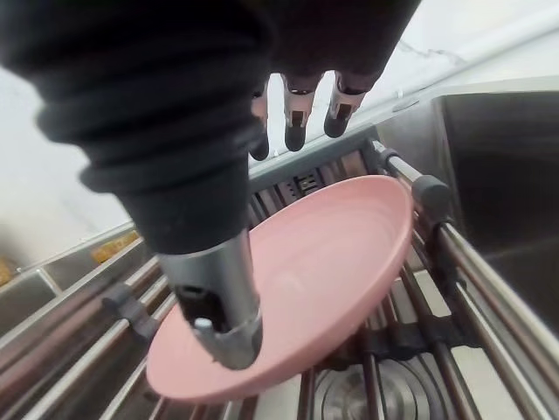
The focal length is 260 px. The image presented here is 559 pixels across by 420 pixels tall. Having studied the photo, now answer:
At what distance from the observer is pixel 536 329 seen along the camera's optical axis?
0.254 feet

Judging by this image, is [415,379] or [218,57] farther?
[415,379]

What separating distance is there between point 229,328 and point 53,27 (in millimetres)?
63

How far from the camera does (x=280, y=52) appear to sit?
83mm

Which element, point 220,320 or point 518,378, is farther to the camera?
point 518,378

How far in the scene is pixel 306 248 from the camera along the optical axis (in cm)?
21.9

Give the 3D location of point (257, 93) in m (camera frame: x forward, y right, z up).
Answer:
(0.098, -0.006, 0.047)

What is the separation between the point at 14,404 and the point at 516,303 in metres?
0.237

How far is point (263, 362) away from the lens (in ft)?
0.253

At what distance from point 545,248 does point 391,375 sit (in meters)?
0.175

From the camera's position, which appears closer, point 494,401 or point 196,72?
point 196,72

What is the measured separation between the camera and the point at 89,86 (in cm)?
4.3

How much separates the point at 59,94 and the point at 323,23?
0.069m

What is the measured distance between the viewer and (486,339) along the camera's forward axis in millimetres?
94

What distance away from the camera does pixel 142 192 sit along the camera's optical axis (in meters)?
0.051

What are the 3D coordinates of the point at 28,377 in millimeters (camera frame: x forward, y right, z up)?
(150, -144, -91)

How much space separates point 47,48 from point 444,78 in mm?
487

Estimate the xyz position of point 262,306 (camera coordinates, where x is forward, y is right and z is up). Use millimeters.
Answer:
(174, -7, -56)

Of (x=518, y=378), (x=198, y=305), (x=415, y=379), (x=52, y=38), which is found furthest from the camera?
(x=415, y=379)

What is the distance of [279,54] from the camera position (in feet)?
0.274

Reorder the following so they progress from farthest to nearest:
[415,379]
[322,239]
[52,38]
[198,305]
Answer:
[322,239]
[415,379]
[198,305]
[52,38]

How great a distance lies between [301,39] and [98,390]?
19.6 centimetres

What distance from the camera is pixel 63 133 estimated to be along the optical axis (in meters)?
0.048
